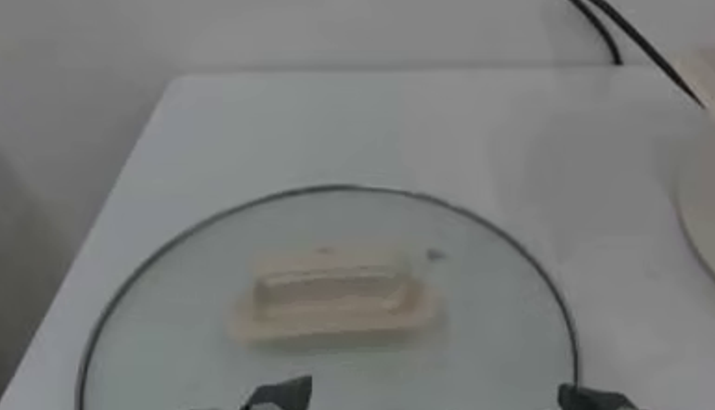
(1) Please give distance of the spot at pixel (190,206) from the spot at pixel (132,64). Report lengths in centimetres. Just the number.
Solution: 21.2
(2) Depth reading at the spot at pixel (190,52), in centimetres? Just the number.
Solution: 58.3
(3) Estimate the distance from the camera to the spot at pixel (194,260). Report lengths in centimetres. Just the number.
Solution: 39.0
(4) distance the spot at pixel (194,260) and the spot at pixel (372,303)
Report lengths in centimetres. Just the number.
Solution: 13.1
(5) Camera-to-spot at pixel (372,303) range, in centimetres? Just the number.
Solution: 32.0
